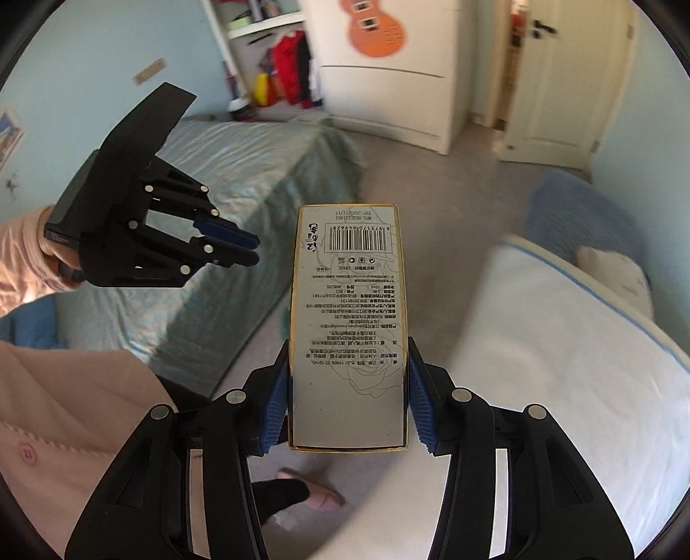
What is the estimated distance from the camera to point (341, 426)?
96mm

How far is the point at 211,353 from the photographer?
2.698ft

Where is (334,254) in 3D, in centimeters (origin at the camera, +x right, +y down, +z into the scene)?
(-0.5, -1.2, 12.0)

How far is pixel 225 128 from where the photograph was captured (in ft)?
3.417

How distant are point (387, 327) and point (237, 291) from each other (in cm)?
81.4

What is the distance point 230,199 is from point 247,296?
0.336 metres

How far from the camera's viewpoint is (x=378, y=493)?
6.15 inches

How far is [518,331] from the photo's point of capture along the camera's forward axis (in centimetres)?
19.3

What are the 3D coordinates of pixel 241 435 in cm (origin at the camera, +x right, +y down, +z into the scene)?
(-3.0, 4.4, 6.2)

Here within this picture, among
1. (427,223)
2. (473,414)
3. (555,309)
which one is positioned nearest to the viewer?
(473,414)

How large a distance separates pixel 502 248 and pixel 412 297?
2.587ft

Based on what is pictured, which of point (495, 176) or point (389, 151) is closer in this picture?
point (495, 176)

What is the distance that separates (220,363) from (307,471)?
511mm

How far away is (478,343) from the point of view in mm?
197

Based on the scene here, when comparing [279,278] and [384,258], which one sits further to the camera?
[279,278]

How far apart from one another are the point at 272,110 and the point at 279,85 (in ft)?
0.834

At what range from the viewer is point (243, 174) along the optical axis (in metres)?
0.817

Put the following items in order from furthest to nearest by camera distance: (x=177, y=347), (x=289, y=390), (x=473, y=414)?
(x=177, y=347)
(x=289, y=390)
(x=473, y=414)

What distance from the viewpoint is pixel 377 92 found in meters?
1.225

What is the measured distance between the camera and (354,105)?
1395 millimetres

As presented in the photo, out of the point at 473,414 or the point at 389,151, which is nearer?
the point at 473,414

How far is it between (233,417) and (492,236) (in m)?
1.243

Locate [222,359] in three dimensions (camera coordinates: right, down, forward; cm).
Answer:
(-45.8, 29.5, 88.6)
